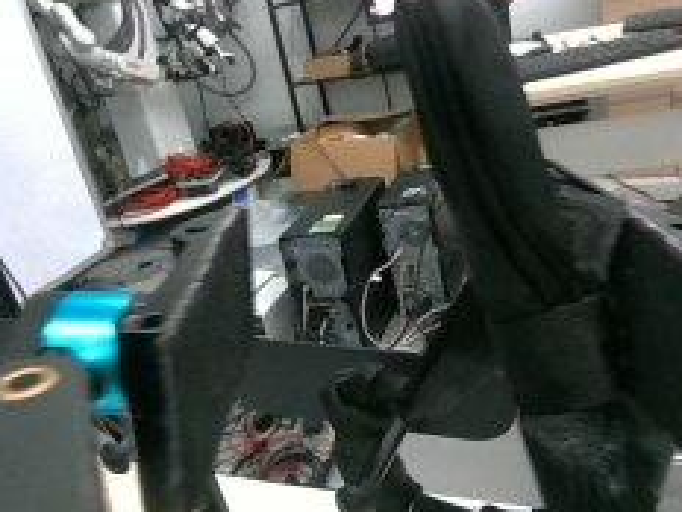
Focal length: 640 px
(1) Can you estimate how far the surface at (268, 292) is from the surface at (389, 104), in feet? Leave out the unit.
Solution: 5.5
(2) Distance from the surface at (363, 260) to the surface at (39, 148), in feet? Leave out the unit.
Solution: 4.3
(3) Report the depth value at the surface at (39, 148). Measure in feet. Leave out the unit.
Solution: 7.3
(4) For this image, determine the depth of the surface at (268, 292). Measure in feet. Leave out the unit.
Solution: 5.9
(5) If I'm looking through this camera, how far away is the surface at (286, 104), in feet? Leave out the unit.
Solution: 11.0
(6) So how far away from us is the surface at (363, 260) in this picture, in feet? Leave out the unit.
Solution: 5.4
